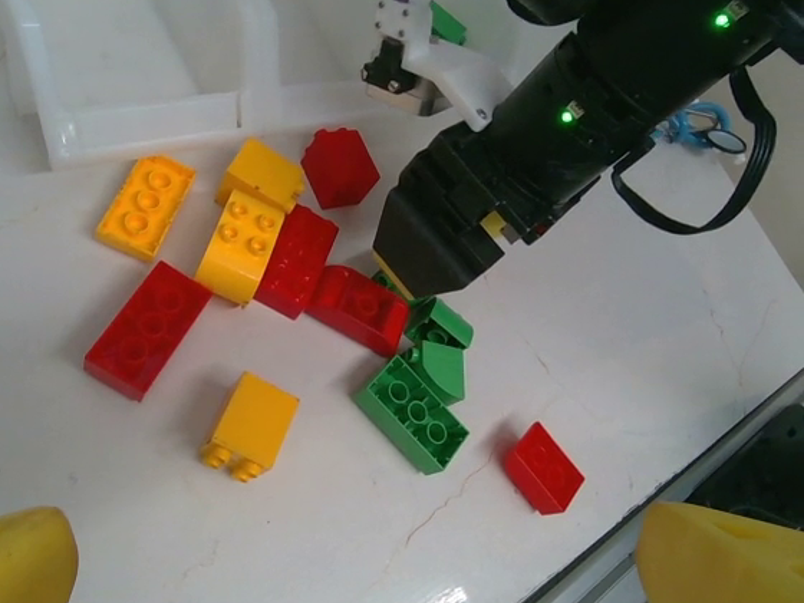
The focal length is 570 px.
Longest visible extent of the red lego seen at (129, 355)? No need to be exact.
about 0.06 m

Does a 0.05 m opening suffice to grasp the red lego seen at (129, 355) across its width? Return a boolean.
true

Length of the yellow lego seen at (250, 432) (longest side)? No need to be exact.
about 0.05 m

